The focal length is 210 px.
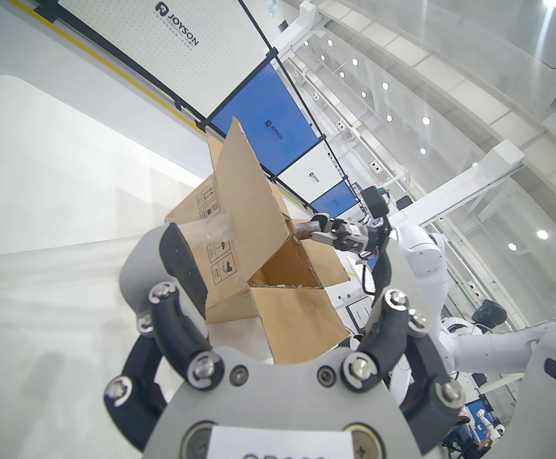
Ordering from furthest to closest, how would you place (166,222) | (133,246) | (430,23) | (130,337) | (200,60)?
(430,23)
(200,60)
(166,222)
(133,246)
(130,337)

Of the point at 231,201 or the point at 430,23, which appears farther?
the point at 430,23

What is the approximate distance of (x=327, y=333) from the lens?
1.288 feet

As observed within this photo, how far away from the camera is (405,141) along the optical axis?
658.5 centimetres

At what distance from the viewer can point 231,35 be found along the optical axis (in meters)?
1.822

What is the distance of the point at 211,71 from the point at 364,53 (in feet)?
23.005

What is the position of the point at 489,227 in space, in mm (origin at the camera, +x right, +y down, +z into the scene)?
(6182, -63, 5860)

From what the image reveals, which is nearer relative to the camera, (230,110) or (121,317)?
(121,317)

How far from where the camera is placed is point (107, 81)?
1.465 m

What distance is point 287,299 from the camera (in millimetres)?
350

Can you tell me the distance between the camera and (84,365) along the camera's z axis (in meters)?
0.223

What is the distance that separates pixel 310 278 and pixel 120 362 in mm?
407

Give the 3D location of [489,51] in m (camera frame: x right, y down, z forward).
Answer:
(5.067, -4.390, 4.332)

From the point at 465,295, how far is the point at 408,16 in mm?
8276

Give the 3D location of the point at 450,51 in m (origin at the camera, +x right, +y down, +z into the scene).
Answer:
(4.585, -4.894, 5.130)

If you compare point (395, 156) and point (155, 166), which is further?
point (395, 156)

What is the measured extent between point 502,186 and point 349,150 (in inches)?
177.58

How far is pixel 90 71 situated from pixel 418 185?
24.406 ft

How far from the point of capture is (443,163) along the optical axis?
600.5 cm

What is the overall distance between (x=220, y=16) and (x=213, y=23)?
3.37 inches

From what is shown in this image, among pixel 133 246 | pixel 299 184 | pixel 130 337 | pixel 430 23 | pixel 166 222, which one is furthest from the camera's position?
pixel 430 23

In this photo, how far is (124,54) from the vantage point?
1.647m

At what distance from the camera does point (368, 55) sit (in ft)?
21.085
